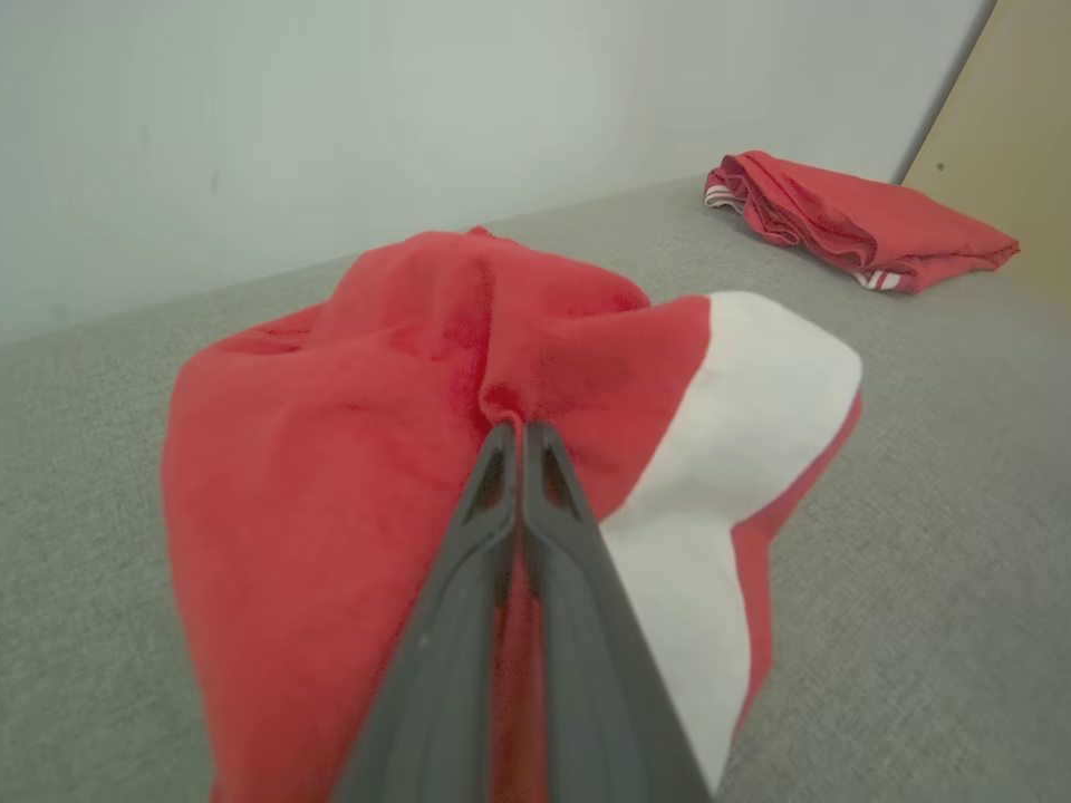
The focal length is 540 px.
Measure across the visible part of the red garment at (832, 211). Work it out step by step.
Physical size ≈ 18.5 cm
Opposite edges: (723, 160), (963, 273)
Size in the image = sqrt((963 - 723)^2 + (273 - 160)^2) = 265 px
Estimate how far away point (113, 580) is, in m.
0.143
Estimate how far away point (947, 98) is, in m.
0.957
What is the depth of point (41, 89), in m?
0.295
